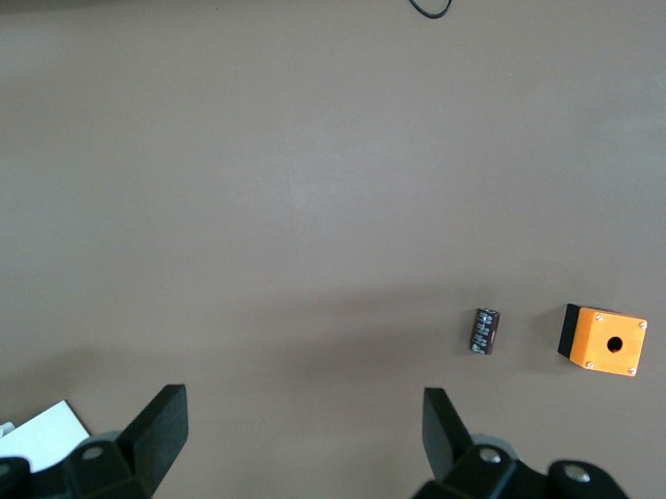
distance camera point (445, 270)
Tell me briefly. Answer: The depth is 58.7 cm.
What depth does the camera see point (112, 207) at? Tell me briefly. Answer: That's 58.7 cm.
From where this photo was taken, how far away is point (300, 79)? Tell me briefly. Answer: Estimated at 57.0 cm.
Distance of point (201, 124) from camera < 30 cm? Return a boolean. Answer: false
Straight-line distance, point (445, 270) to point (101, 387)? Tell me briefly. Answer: Estimated: 54.7 cm.
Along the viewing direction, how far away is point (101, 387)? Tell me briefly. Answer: Close to 60.7 cm.
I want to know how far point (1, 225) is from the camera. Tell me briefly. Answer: It's 59.1 cm away.
